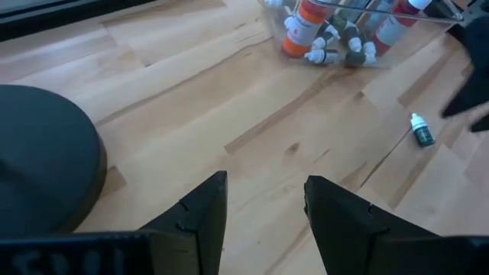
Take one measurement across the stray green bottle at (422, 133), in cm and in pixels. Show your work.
Real size ≈ 5.0 cm
Opposite edges: (414, 113), (427, 146)
Size in pixels = √((427 - 414)² + (146 - 113)²) = 35 px
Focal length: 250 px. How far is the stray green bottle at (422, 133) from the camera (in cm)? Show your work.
Distance from the camera = focal length · real size / size in pixels = 250 · 5.0 / 35 = 35.7 cm
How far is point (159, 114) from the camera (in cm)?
26.6
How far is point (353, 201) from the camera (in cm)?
7.7
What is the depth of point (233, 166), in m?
0.259
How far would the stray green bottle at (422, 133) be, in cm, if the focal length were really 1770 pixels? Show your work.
Distance from the camera = focal length · real size / size in pixels = 1770 · 5.0 / 35 = 252.9 cm
